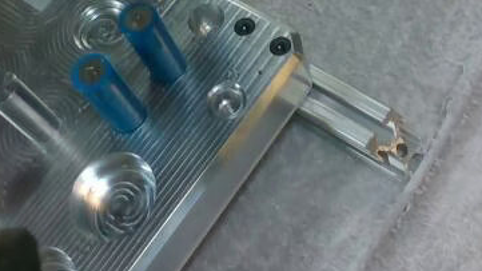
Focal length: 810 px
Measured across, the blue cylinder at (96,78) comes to 0.7 inches.
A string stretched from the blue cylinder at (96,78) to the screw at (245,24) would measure 3.4 inches.
